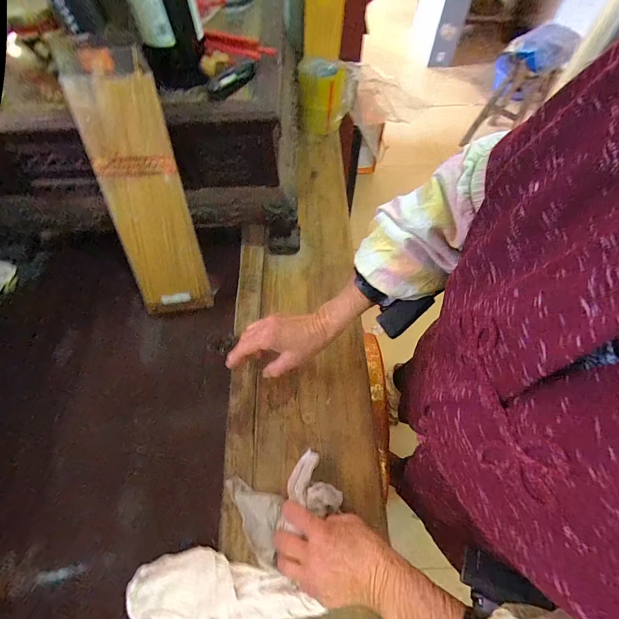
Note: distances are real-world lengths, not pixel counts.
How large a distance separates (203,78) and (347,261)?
0.36m

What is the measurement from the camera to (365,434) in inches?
18.19

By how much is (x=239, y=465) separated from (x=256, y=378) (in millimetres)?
121

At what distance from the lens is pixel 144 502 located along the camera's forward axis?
454 mm

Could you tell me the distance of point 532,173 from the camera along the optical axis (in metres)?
0.20

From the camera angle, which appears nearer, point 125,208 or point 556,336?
point 556,336

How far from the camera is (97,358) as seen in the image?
51.6cm

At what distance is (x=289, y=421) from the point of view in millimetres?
466

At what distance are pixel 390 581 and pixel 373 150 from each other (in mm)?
1840

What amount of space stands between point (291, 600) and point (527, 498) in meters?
0.32

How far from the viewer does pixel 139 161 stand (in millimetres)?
408

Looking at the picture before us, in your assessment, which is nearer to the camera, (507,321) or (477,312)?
(507,321)

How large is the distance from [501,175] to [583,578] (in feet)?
0.77

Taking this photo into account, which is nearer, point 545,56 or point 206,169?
point 206,169

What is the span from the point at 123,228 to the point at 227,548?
446 millimetres

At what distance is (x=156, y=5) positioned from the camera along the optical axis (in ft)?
1.21

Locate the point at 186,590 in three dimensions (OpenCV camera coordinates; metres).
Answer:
(-0.137, 0.312, 0.358)

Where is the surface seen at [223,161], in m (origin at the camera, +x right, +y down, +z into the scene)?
(-0.127, -0.217, 0.475)

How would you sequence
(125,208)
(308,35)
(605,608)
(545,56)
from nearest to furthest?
(605,608) → (125,208) → (308,35) → (545,56)

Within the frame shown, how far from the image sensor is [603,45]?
41.30 inches

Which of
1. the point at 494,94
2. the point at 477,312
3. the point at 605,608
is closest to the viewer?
the point at 605,608

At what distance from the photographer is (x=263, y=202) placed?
0.51 m

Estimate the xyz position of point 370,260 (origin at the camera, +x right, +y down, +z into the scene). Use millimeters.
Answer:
(67, -54, 359)
